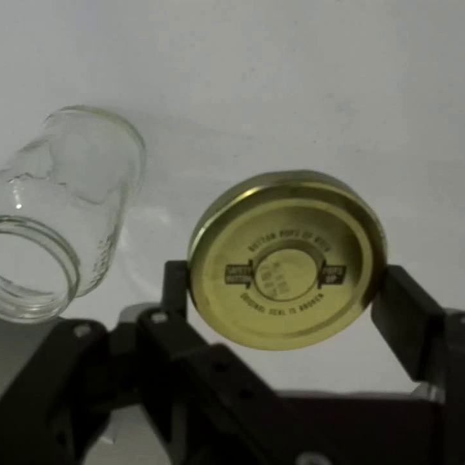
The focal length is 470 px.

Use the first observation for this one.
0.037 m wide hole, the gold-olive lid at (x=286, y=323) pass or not No
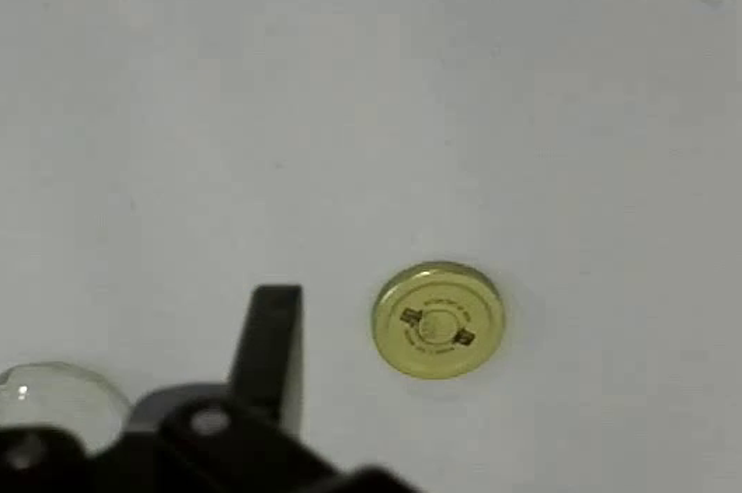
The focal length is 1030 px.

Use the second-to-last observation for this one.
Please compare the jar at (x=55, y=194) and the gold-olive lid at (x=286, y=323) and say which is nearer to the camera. The gold-olive lid
